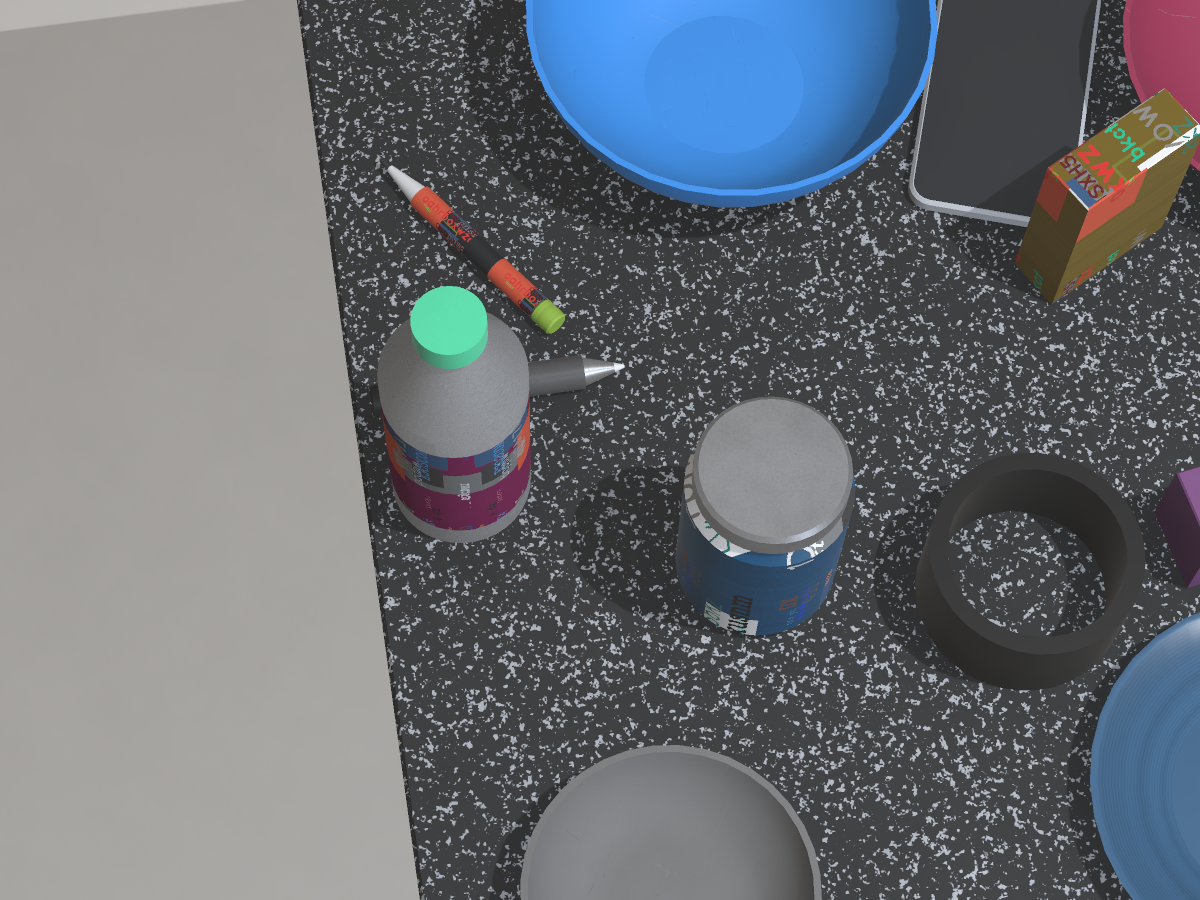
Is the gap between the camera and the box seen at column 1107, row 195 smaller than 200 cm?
Yes
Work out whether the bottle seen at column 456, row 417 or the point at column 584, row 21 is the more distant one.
point at column 584, row 21
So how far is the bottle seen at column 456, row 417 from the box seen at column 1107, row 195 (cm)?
30.3
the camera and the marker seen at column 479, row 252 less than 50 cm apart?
No
